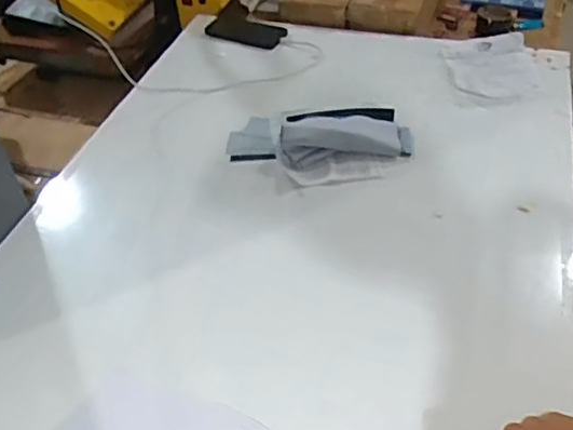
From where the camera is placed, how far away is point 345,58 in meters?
1.223

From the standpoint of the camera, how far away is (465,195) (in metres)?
0.924

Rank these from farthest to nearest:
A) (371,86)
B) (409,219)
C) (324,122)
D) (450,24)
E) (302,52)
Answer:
1. (450,24)
2. (302,52)
3. (371,86)
4. (324,122)
5. (409,219)

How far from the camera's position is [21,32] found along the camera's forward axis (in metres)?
1.539

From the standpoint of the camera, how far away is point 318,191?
940 mm

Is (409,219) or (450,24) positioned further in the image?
(450,24)

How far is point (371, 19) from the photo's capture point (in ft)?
4.172

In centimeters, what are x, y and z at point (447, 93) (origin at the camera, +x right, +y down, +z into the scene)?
(28.8, -21.8, 109.4)

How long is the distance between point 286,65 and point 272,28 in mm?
126

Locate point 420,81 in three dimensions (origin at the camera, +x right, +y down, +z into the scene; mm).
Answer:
(244, -243, 1114)

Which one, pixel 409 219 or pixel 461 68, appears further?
pixel 461 68

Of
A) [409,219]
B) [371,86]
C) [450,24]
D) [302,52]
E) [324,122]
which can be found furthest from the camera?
[450,24]

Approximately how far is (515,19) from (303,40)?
0.562 m

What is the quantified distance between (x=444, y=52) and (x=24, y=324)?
881 millimetres

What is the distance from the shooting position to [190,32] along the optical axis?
131.0cm

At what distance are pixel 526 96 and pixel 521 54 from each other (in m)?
0.138

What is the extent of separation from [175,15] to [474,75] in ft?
2.356

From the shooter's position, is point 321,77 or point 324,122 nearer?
point 324,122

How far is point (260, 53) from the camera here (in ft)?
4.198

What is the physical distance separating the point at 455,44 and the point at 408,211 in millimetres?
482

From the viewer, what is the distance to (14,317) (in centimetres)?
79.5

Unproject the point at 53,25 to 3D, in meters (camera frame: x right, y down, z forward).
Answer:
(-0.557, -0.454, 1.519)

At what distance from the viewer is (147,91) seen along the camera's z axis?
1105 millimetres
